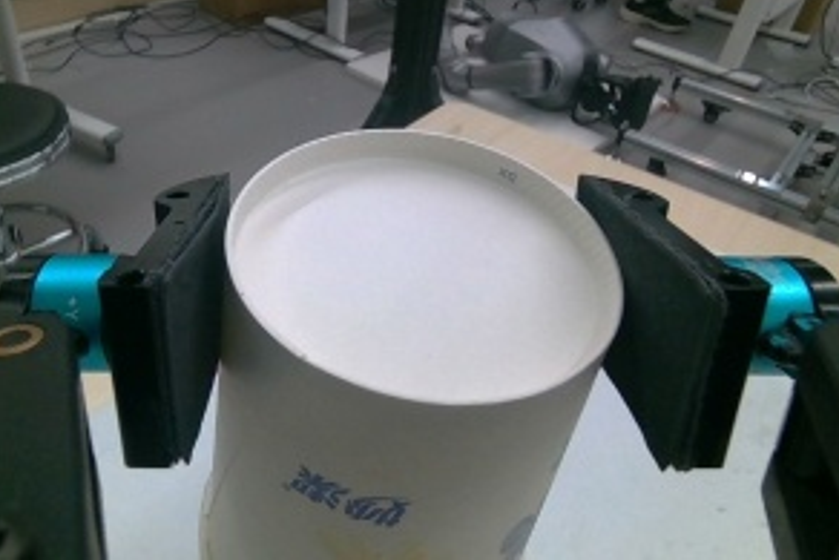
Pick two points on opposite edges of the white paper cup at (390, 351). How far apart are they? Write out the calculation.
Physical size ≈ 4.8 cm
Opposite edges: (224, 337), (596, 369)
Size in the image = √((596 - 224)² + (369 - 337)²) = 373 px
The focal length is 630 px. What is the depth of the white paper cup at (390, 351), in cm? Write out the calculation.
Depth = focal length × physical size / size in the image = 630 × 4.8 / 373 = 8.1 cm
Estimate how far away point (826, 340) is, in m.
0.066
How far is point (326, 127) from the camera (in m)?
1.872
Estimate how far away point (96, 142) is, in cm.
163.6
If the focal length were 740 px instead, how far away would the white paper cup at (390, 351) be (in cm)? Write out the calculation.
Depth = focal length × physical size / size in the image = 740 × 4.8 / 373 = 9.5 cm
